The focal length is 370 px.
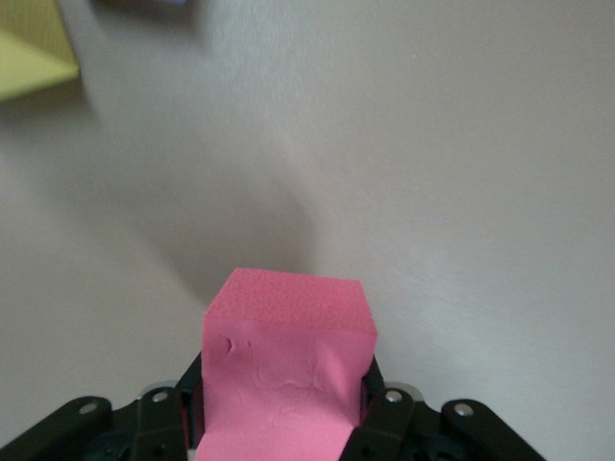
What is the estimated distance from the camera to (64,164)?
8.61 inches

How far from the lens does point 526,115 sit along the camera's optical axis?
0.712ft

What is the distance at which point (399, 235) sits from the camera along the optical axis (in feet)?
0.744

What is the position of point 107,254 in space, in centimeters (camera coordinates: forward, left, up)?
(22.7, 12.5, -1.2)

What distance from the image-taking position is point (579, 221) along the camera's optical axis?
22.6 cm

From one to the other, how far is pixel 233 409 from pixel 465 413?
7.4cm

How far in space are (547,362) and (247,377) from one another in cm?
21.2

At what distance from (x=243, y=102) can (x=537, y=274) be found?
208 mm

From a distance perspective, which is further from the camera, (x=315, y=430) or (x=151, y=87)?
(x=151, y=87)

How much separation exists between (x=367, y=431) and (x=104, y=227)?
20.0 centimetres

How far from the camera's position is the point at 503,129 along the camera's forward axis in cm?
21.8

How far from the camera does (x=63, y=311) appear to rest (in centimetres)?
23.2

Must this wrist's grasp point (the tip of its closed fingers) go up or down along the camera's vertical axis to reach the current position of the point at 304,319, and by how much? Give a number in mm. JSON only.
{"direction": "up", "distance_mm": 34}

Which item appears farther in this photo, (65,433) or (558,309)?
(558,309)

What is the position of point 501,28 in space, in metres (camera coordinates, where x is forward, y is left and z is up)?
(0.210, -0.108, 0.117)

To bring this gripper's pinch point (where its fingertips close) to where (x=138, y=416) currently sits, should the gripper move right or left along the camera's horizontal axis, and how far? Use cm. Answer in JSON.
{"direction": "left", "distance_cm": 3.9}

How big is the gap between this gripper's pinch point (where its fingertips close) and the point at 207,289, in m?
0.090

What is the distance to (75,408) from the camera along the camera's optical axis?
10.5 cm

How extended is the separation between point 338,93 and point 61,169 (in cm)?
17.0

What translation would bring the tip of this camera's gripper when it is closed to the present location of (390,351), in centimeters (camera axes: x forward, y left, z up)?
(7.3, -6.1, -1.2)

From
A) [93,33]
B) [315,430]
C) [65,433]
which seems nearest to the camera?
[65,433]

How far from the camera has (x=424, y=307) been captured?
0.766 feet

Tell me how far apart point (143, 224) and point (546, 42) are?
0.846 ft

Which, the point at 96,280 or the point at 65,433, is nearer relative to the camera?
the point at 65,433

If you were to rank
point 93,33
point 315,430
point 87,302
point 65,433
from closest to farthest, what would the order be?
1. point 65,433
2. point 315,430
3. point 93,33
4. point 87,302

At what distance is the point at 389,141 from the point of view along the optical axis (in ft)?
0.717

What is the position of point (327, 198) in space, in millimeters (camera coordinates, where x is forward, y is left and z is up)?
(223, -10, 22)
